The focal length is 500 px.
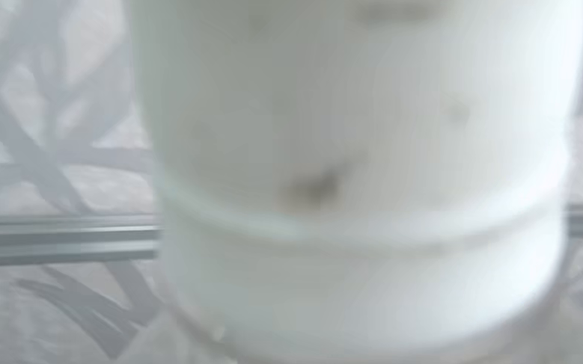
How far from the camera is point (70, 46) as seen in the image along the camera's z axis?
0.441 m

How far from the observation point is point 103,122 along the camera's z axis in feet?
1.525

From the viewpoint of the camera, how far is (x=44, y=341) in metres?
0.524

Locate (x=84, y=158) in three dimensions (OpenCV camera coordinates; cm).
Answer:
(-17.5, -2.0, 47.2)

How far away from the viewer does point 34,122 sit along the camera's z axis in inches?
17.95

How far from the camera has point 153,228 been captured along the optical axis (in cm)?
47.8

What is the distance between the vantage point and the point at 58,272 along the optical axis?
0.502m

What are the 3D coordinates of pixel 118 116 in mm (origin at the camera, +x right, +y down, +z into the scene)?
(-145, -53, 465)

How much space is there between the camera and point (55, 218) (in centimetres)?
47.5

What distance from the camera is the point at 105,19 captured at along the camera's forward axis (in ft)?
1.436

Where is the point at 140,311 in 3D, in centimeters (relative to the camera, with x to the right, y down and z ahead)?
(-14.5, 12.0, 53.1)

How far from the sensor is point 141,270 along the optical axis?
0.516m
